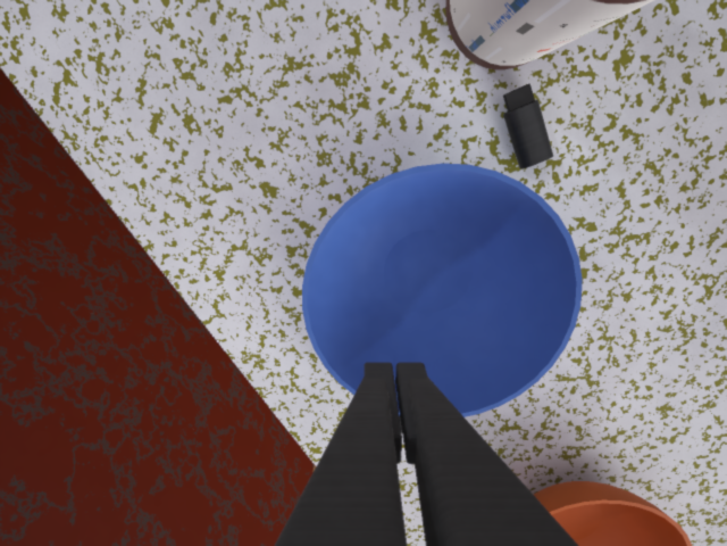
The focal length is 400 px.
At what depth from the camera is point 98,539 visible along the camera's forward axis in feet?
1.573

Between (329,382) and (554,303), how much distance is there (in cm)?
16.8

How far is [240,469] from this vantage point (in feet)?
2.445

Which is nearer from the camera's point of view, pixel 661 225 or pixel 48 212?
pixel 661 225

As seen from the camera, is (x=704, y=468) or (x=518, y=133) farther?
(x=704, y=468)

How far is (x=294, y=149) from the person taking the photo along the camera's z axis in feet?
0.804

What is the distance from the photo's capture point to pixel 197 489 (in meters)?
0.639

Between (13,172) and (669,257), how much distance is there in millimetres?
851

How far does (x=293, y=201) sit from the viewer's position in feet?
0.839

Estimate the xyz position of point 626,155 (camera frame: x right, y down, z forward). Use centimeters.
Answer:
(15.8, -7.1, 23.8)

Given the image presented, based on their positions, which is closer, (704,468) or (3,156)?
(704,468)

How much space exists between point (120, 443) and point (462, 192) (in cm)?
60.0

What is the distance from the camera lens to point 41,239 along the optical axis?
61.1 centimetres

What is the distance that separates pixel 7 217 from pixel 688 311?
31.98 inches

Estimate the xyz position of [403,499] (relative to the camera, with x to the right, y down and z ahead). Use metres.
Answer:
(0.034, 0.192, 0.335)

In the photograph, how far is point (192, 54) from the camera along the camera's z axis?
230mm

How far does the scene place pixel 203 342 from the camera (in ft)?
2.724
